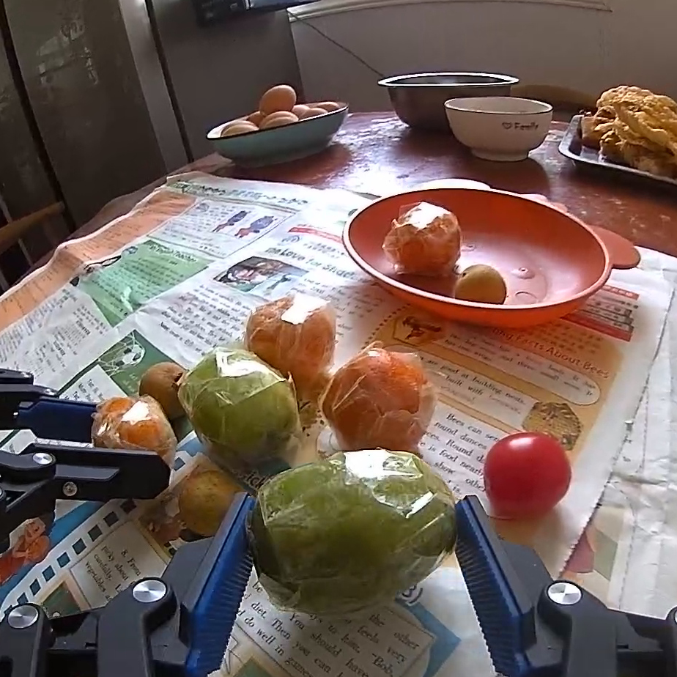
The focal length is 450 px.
Operator: Hey, how wide's the green fruit located at [346, 530]? In cm, please. Number only.
Robot: 5.1
Operator: Depth of the orange plate located at [550, 259] from the viewer? In cm, please. Number only.
Robot: 23.8
Operator: How far back from the lens is the green fruit located at [346, 530]? In cm, please. Number only.
Robot: 9.6
Operator: Depth of the bowl located at [497, 127] from the viewer? In cm, please. Number only.
Robot: 35.9
